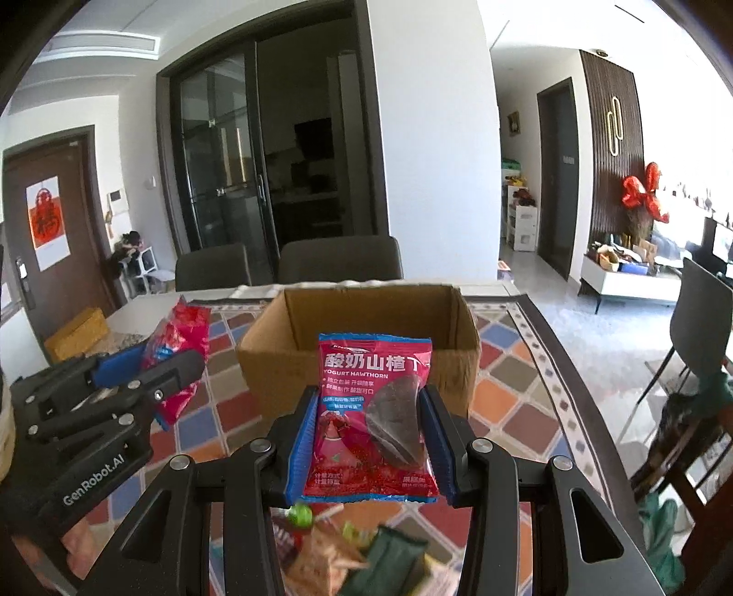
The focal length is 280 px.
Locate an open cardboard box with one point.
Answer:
[358, 327]

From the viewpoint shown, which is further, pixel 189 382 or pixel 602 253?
pixel 602 253

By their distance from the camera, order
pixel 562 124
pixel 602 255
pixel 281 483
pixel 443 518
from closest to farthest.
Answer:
pixel 281 483, pixel 443 518, pixel 602 255, pixel 562 124

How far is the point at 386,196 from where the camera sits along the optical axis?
4.449ft

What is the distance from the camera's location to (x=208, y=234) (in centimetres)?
175.9

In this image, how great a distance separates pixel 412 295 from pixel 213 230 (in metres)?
1.904

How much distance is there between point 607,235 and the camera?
1.753 m

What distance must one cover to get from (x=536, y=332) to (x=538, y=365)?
0.106 meters

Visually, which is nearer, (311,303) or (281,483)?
(281,483)

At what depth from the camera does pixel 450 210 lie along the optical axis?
1.346 m

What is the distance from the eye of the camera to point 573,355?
4.733ft

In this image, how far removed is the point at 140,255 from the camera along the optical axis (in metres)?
1.596

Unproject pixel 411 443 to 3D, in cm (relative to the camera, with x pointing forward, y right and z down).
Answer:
(10.1, 1.6, 4.9)

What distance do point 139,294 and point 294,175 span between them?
181.3 cm

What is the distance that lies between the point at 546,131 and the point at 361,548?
12.442ft

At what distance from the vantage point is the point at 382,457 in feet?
0.319

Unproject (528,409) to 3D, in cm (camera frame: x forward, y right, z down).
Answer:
(33.3, 22.0, 12.9)

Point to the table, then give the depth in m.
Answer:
(527, 390), 0.364 m

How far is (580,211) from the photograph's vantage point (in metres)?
1.944
